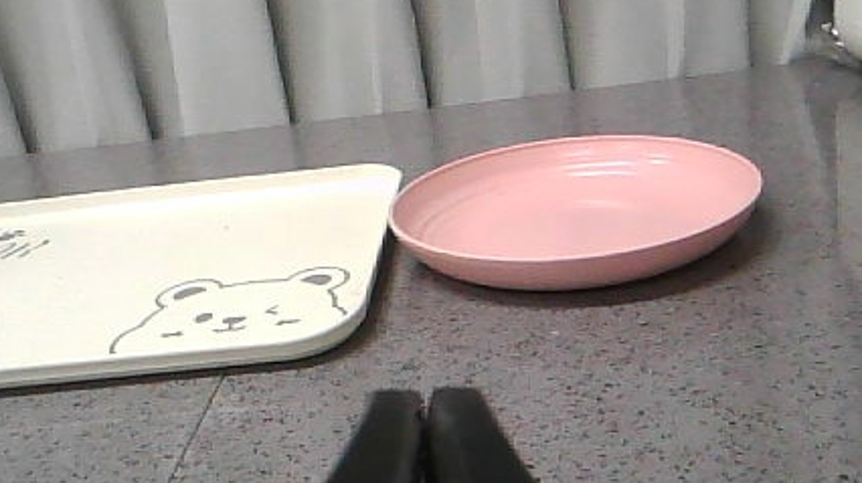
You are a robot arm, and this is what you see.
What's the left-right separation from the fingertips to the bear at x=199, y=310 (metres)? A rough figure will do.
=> 0.11 m left, approximately.
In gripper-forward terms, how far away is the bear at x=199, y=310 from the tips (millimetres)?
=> Approximately 360 mm.
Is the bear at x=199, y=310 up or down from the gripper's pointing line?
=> You'd move down.
